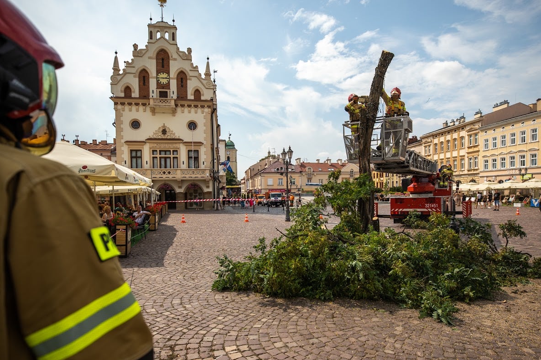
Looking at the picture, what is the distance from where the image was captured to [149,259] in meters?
8.72

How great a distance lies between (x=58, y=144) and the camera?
343 inches

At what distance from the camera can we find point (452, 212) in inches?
509

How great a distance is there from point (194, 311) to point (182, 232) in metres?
9.90

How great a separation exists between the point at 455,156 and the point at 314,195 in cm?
5303

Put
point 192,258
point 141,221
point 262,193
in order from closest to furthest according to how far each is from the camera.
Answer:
point 192,258 < point 141,221 < point 262,193

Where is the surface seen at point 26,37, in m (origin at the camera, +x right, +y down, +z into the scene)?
(-0.87, -0.50, 1.15)

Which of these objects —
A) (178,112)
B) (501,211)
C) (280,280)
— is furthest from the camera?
(178,112)

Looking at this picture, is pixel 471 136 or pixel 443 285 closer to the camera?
pixel 443 285

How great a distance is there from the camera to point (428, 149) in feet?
193

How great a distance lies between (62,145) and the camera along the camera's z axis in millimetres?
8417

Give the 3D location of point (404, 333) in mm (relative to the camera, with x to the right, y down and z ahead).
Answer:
(1683, 1932, 4004)

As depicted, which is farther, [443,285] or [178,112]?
[178,112]

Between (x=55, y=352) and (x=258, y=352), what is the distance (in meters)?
3.17

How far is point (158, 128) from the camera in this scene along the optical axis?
103 feet

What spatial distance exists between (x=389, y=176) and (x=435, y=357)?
66952 millimetres

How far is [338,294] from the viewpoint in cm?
541

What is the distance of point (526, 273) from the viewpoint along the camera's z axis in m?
6.57

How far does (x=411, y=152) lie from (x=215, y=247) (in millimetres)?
7185

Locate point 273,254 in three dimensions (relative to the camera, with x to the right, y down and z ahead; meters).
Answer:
(0.06, 1.32, 5.66)

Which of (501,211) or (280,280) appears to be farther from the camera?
(501,211)

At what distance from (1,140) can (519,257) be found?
864cm

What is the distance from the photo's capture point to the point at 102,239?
1.01 meters
